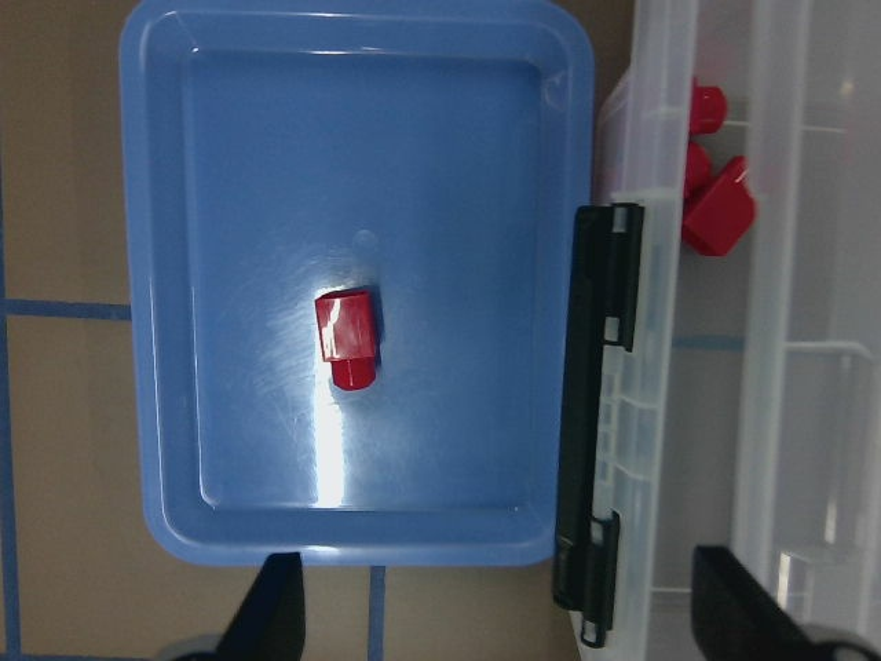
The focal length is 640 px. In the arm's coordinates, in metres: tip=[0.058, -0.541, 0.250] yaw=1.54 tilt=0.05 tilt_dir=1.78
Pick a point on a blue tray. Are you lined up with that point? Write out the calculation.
Blue tray: at (220, 456)
Where the gripper would land: (449, 384)
Gap right in the picture ≈ -0.145 m
Gap up in the picture ≈ -0.042 m
Picture right, in the arm's axes = (cos(yaw), sin(yaw)) = (cos(1.54), sin(1.54)) = (0.031, 1.000)
Picture up, in the arm's axes = (-sin(yaw), cos(yaw)) = (-1.000, 0.031)
Move = gap right × picture right + gap up × picture up = -0.145 × (0.031, 1.000) + (-0.042) × (-1.000, 0.031) = (0.038, -0.146) m
New position = tip + move = (0.058, -0.541) + (0.038, -0.146) = (0.096, -0.687) m
Length of the move = √(0.038² + (-0.146)²) = 0.151 m
Lined up (within 0.02 m)? 0.151 ≥ 0.02, so no
